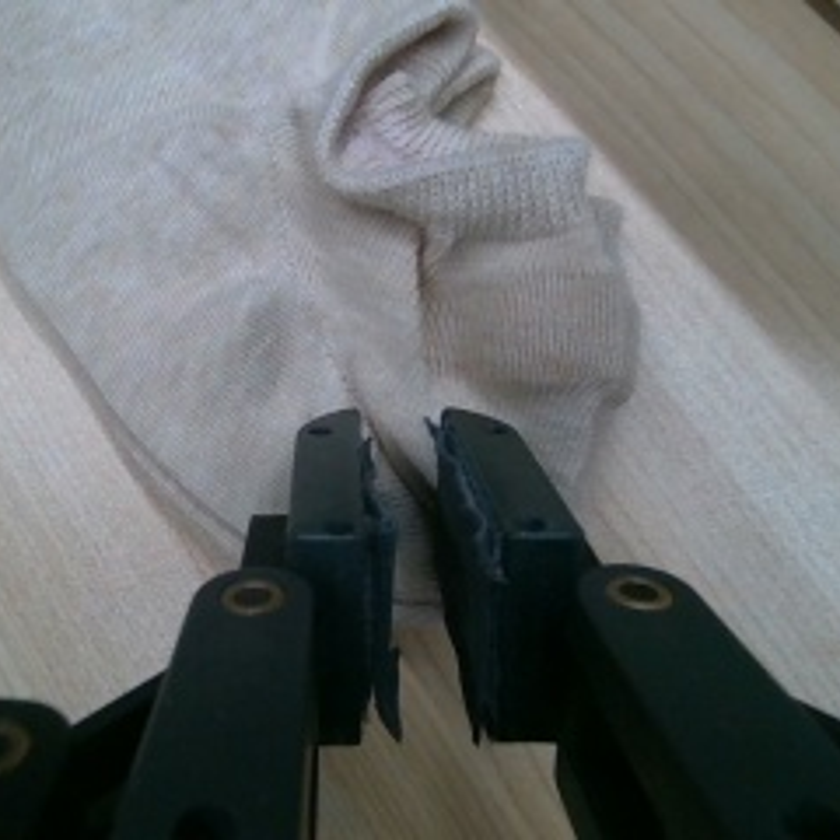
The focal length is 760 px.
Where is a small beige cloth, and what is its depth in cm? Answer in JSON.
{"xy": [295, 253], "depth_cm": 10.5}
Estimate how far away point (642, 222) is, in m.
0.12
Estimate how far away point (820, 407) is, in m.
0.12
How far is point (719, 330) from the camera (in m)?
0.12
